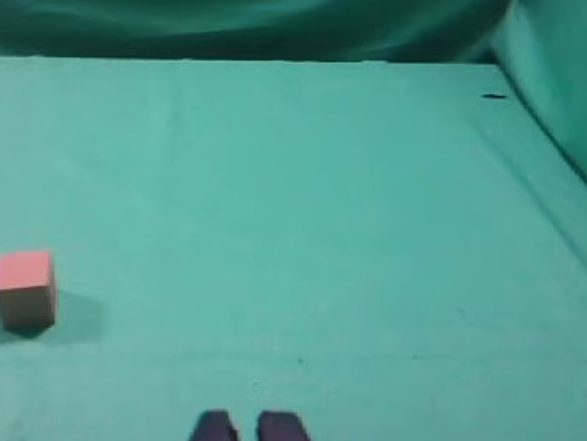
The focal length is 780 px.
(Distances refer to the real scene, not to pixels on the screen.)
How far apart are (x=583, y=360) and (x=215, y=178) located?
27.9cm

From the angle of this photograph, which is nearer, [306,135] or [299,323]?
[299,323]

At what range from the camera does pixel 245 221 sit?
536mm

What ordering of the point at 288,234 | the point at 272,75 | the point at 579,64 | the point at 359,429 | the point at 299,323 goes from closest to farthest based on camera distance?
the point at 359,429, the point at 299,323, the point at 288,234, the point at 579,64, the point at 272,75

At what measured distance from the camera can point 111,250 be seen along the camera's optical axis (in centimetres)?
50.5

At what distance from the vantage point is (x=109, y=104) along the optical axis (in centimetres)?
66.7

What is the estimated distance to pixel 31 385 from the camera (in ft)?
1.344

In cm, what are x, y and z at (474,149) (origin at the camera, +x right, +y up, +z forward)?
(13.9, 5.5, 61.9)

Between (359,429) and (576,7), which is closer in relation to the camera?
(359,429)

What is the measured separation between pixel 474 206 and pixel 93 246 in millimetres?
263

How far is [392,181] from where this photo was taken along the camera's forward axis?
1.904 ft

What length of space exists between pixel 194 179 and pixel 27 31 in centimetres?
28.9

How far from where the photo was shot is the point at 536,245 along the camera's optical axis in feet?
1.718

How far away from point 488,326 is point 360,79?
0.323 meters

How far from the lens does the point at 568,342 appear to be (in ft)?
1.474

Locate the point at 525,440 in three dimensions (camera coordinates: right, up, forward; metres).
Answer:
(0.114, -0.108, 0.392)

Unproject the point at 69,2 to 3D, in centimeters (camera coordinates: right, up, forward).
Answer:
(-20.8, 20.3, 73.0)

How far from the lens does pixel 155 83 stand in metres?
0.699

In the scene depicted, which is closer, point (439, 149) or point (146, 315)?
point (146, 315)

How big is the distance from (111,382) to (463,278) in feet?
0.732

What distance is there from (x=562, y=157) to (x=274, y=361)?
1.017 feet

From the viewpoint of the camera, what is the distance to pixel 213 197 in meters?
0.558

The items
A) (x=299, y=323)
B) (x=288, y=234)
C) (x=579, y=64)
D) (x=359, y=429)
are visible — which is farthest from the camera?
(x=579, y=64)
